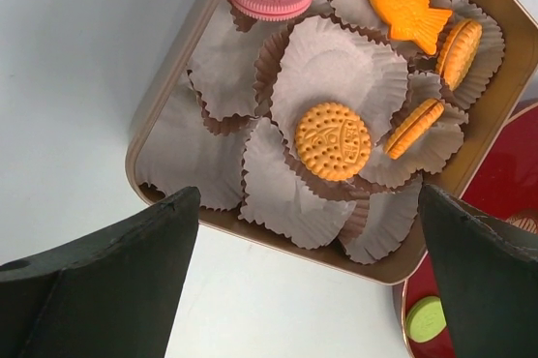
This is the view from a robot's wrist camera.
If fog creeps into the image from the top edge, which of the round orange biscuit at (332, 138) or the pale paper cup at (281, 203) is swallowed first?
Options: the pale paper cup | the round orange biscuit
the round orange biscuit
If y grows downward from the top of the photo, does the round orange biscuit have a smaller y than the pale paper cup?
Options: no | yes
yes
